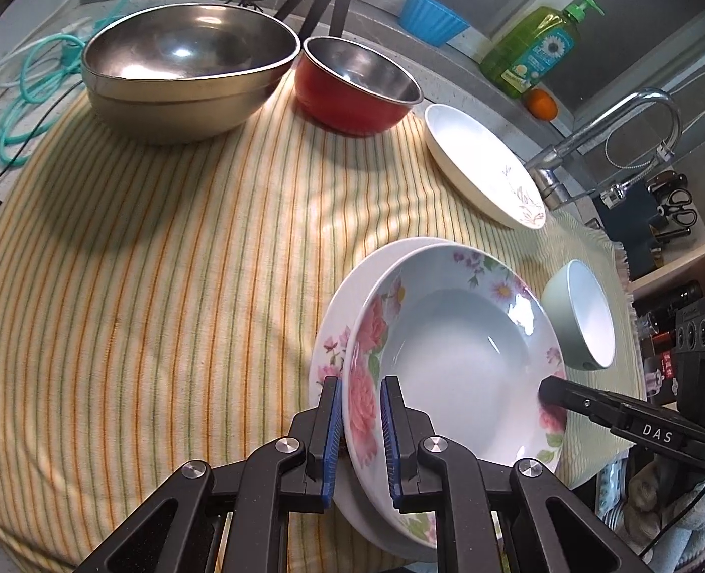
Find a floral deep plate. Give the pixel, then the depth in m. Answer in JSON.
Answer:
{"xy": [463, 353], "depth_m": 0.185}

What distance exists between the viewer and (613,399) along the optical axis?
12.9 centimetres

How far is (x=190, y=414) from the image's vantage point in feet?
0.39

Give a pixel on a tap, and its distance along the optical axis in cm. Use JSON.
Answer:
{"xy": [586, 132], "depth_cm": 30.6}

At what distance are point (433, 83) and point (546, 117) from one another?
0.26 m

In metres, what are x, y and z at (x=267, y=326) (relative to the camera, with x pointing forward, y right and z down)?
(0.153, -0.044, 0.020)

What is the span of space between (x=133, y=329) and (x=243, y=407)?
2.63 inches

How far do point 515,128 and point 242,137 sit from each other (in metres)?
0.51

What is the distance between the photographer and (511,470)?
0.214 feet

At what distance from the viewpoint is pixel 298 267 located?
0.17 metres

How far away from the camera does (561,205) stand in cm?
38.3

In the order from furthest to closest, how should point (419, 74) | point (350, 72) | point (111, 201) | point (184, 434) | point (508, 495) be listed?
point (419, 74), point (350, 72), point (111, 201), point (184, 434), point (508, 495)

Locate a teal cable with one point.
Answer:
[31, 97]

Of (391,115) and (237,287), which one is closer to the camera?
(237,287)

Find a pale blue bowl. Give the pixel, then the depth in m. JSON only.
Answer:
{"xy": [584, 318], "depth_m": 0.260}

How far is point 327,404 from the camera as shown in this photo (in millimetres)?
100

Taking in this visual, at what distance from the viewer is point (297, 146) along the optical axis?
209 millimetres

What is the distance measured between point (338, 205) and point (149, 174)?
0.13 meters

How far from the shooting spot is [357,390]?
126 millimetres

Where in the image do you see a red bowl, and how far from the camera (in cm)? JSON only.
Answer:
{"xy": [358, 89], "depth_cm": 18.1}

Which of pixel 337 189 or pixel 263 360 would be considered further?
pixel 337 189

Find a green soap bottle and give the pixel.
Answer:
(533, 47)

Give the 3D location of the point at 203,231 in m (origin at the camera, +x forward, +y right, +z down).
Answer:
(0.156, -0.083, -0.031)
